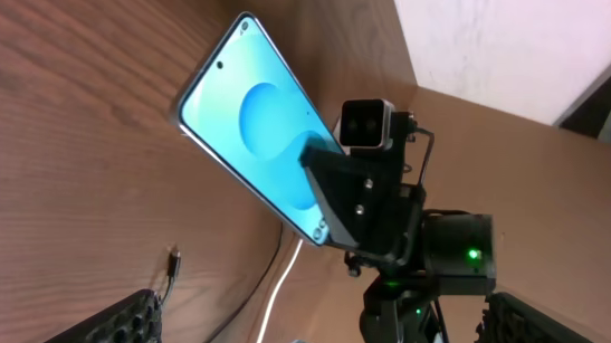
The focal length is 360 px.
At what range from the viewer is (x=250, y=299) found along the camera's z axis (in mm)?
628

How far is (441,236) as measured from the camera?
29.4 centimetres

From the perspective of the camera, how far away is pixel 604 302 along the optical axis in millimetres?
781

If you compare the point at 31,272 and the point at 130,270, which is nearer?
the point at 31,272

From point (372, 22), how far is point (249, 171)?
50.4 centimetres

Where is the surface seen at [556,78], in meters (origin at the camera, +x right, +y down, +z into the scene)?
(0.464, -0.171, 0.650)

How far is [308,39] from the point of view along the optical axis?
460 millimetres

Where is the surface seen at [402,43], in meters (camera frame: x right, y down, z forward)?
(0.209, -0.276, 0.780)

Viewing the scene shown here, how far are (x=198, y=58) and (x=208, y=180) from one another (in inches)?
5.29

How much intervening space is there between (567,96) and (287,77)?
0.733m

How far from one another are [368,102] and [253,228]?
11.83 inches

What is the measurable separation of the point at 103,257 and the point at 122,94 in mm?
145

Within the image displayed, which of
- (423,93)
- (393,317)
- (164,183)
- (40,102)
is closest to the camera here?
(40,102)

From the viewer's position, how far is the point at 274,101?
196 millimetres

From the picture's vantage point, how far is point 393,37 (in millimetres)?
719

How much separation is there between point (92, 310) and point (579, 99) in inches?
33.86

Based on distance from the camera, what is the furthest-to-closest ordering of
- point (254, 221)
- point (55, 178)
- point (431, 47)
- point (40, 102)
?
point (431, 47), point (254, 221), point (55, 178), point (40, 102)

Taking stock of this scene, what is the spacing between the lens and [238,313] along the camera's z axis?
2.003ft

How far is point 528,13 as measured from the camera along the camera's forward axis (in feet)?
1.682

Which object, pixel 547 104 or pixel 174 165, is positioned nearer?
pixel 174 165

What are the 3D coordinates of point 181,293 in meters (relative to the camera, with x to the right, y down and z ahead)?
(-0.151, 0.148, 0.442)

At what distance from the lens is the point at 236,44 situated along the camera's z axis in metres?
0.172

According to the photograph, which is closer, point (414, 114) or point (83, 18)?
point (83, 18)
